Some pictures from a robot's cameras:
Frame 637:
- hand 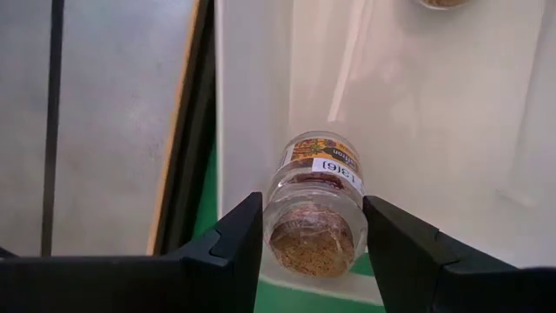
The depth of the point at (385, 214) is 8.6 cm.
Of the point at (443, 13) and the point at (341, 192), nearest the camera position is the point at (341, 192).
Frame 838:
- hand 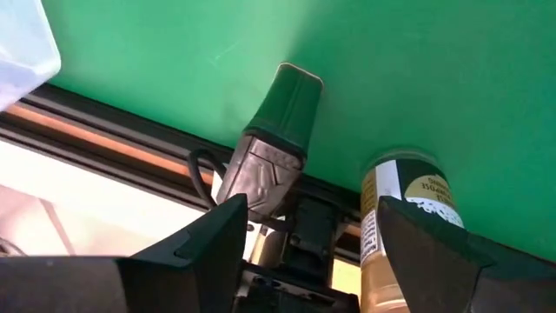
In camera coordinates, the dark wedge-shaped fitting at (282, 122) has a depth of 14.2 cm.
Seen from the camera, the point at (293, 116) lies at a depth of 14.9 cm.
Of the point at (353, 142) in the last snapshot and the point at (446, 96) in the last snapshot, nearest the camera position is the point at (446, 96) in the last snapshot.
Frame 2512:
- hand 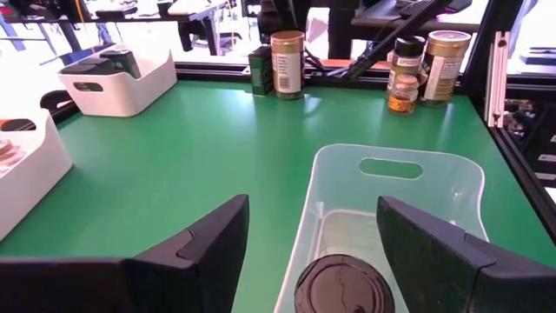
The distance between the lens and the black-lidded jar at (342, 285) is 12.7 cm.
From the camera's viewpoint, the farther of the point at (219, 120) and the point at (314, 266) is the point at (219, 120).
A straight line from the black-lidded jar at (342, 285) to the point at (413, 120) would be 39.2 cm long.
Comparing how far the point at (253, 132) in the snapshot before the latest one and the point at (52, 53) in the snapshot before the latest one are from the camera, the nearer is the point at (253, 132) in the snapshot before the latest one.
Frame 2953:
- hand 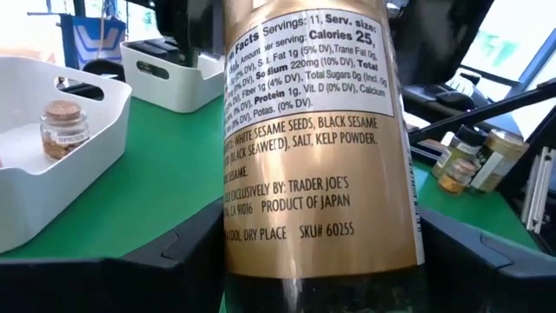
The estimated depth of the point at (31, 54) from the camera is 198.0 cm.
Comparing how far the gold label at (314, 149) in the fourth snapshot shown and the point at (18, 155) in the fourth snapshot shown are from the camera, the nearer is the gold label at (314, 149) in the fourth snapshot shown.
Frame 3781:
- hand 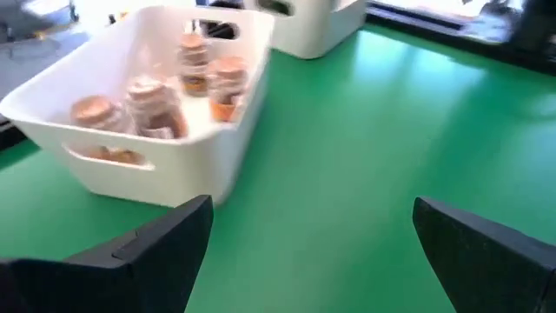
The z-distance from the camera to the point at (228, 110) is 26.7 cm.
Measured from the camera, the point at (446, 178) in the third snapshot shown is 25.1 cm away.
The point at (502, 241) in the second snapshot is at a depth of 24.4 cm.
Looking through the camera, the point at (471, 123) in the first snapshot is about 14.3 cm away.
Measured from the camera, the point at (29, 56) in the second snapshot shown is 18.8 cm away.
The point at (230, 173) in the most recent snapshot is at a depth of 22.0 cm.
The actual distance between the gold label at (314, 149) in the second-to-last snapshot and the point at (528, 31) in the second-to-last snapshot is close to 336.9 cm.
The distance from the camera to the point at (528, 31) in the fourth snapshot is 241.9 cm.
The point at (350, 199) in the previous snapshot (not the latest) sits 6.6 cm from the camera.
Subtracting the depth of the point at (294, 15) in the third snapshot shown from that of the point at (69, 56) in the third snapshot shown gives 188.1 cm.
